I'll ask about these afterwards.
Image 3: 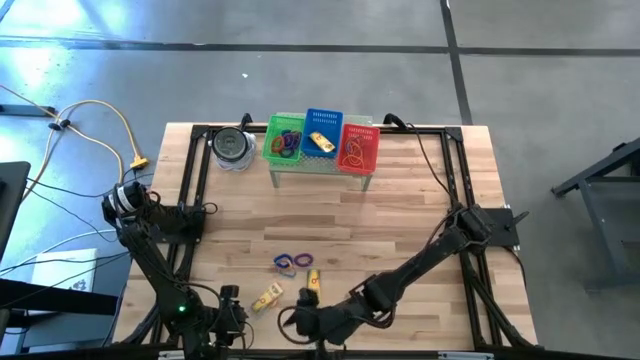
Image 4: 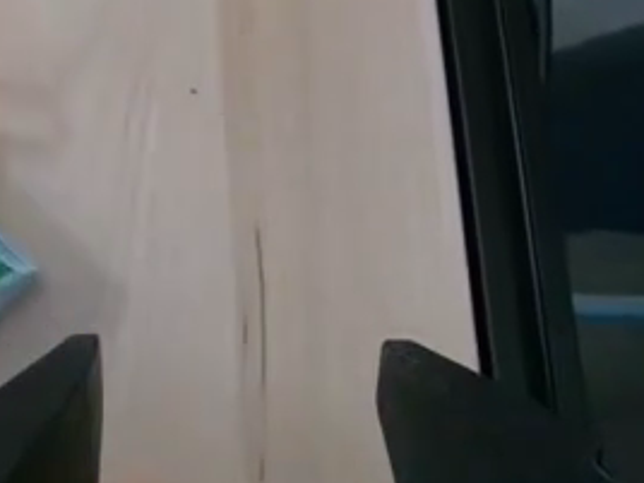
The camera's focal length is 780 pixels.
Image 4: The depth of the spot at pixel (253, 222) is 7 inches.
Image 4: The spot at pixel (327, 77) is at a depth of 7 inches.
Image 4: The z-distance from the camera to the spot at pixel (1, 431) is 3 inches.
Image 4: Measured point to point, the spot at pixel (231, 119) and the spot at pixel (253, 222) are 1 inch apart.
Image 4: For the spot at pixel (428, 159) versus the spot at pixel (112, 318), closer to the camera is the spot at pixel (112, 318).
